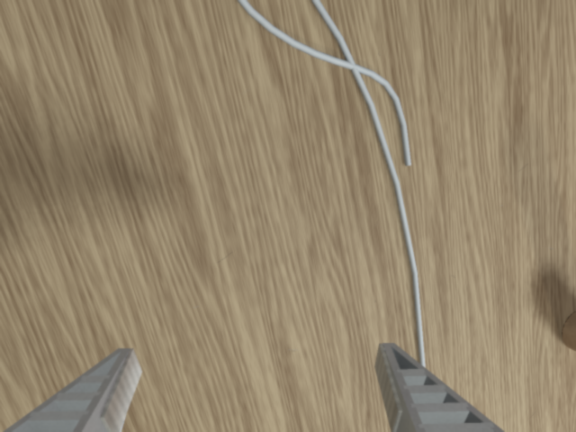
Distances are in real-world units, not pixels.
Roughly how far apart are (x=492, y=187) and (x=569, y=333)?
0.15 m

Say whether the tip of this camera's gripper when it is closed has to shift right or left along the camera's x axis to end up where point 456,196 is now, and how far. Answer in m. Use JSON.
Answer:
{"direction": "right", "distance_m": 0.121}

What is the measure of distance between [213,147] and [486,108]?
6.92 inches

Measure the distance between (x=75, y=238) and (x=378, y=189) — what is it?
0.534 ft

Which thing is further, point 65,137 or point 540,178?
point 540,178

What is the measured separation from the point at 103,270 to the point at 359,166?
0.480 feet

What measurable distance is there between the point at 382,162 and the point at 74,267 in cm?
17.2

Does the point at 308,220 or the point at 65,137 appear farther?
the point at 308,220

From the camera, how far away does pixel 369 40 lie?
18.9cm

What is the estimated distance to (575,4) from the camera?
23.0 centimetres

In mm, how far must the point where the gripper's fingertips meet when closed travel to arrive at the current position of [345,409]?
149

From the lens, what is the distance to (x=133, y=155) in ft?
0.53

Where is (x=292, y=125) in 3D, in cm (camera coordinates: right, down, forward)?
(0.3, -4.8, 18.4)

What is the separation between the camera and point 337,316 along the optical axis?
214 mm

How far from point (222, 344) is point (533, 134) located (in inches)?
9.72

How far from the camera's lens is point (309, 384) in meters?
0.22

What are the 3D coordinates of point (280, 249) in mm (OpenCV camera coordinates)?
(-4, 19, 194)

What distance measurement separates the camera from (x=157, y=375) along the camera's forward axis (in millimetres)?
185

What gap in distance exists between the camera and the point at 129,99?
158mm

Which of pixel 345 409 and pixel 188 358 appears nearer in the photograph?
pixel 188 358

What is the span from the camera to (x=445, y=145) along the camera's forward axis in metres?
0.22

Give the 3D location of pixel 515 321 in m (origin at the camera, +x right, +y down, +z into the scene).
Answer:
(0.175, 0.081, 0.265)

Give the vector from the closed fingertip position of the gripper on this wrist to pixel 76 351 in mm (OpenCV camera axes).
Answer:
(-94, 20, 56)

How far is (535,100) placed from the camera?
0.23m

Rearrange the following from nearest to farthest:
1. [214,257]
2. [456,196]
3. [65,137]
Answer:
[65,137] < [214,257] < [456,196]

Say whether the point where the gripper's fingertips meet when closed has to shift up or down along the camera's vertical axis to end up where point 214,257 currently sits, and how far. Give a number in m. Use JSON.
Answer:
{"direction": "up", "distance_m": 0.024}

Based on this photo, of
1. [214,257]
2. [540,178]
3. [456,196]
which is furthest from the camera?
[540,178]
